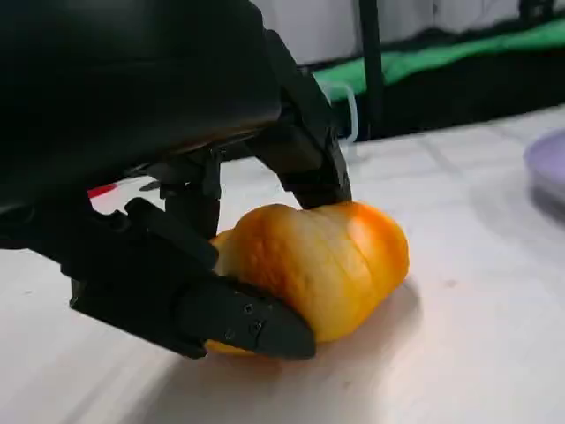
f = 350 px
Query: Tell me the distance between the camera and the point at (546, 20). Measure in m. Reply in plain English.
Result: Roughly 0.73 m.
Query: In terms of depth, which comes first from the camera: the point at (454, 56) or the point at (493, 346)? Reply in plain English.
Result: That would be the point at (493, 346).
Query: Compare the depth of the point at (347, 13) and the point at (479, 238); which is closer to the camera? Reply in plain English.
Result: Going with the point at (479, 238).
